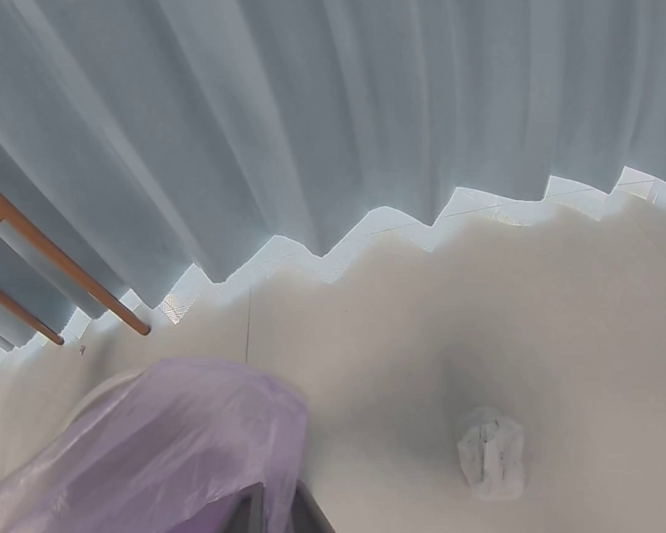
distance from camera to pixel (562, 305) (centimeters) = 44.4
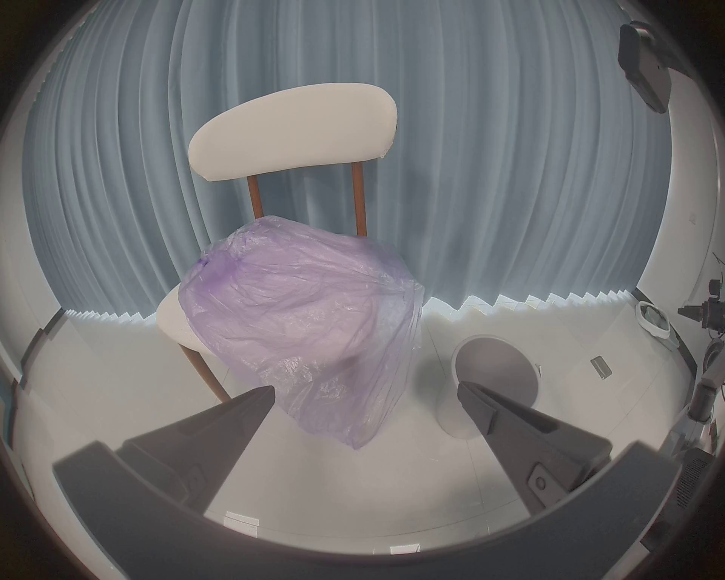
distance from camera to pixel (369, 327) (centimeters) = 22.1
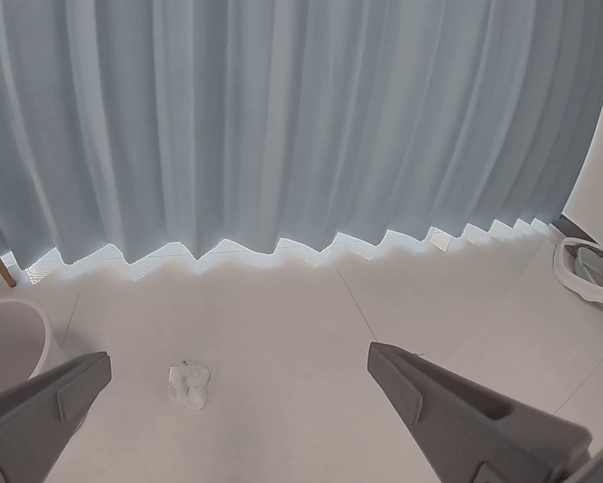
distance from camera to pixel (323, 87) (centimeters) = 60.5
